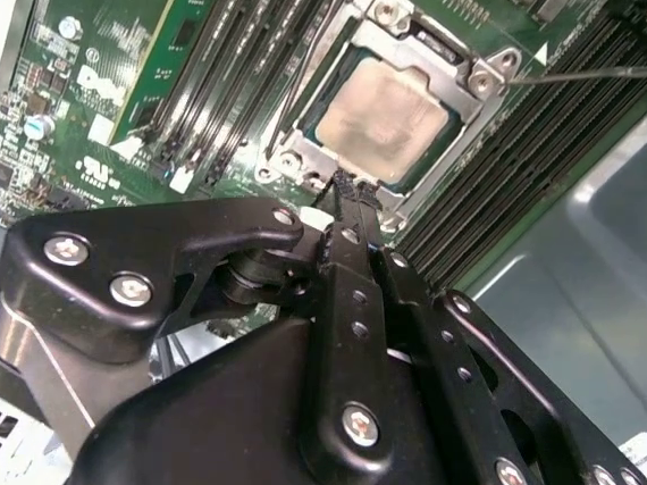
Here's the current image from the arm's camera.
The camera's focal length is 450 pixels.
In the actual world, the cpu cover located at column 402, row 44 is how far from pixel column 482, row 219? 89 mm
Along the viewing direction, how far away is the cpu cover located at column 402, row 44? 165 mm
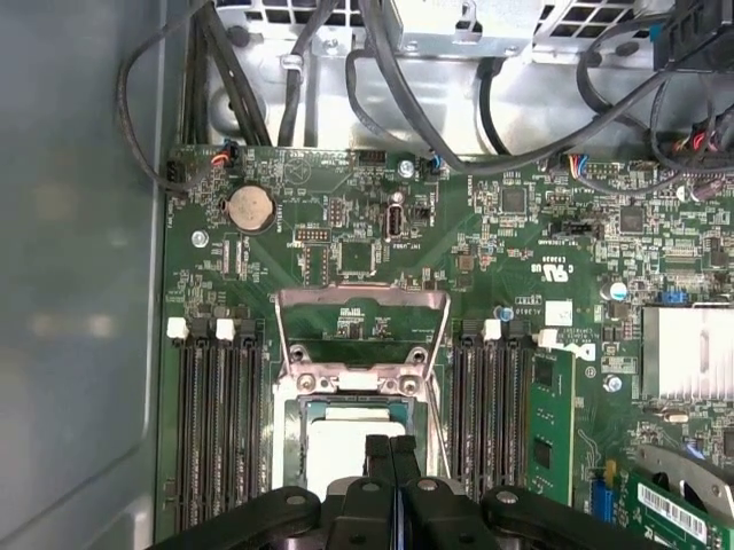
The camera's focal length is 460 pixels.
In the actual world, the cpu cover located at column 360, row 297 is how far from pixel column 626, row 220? 133 mm
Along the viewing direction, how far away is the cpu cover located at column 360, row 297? 206 mm
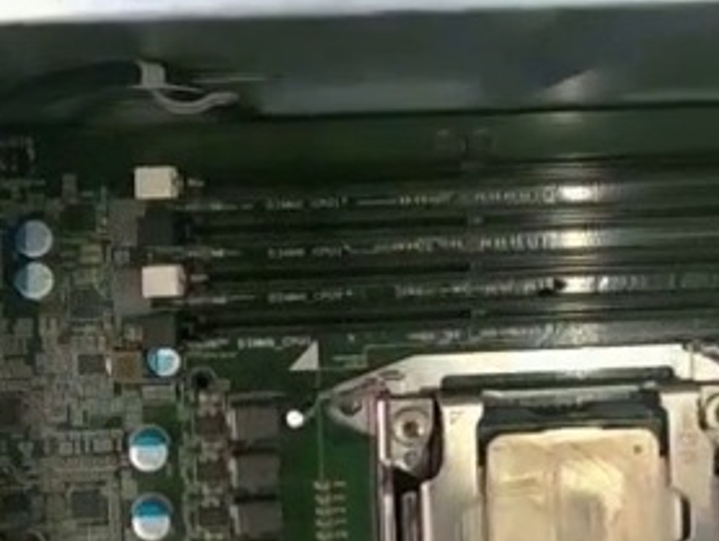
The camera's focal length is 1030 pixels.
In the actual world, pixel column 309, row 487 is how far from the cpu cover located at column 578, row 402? 62 mm
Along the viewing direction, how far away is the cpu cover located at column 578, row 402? 238 mm
